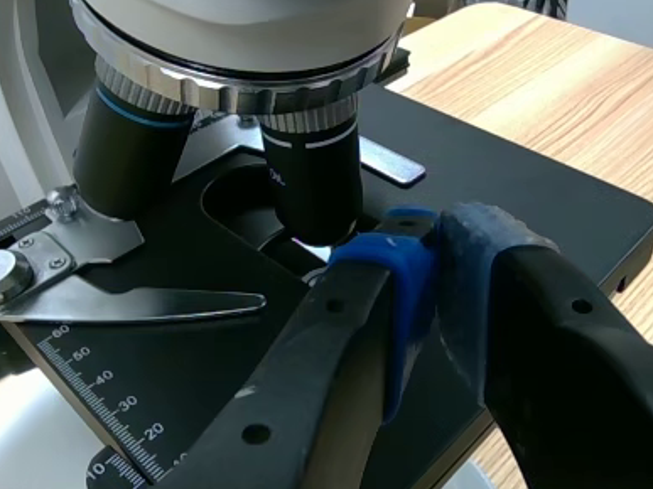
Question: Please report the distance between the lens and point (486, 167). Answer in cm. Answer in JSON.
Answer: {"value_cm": 19.2}

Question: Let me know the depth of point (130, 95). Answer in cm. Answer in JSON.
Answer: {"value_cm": 13.6}

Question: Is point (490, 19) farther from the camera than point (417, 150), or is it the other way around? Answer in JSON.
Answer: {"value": "point (490, 19)"}

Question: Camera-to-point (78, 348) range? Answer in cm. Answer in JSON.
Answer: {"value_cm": 15.5}

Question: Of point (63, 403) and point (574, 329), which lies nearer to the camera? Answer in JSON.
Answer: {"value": "point (574, 329)"}

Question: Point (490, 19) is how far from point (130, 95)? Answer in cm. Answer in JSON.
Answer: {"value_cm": 64.2}

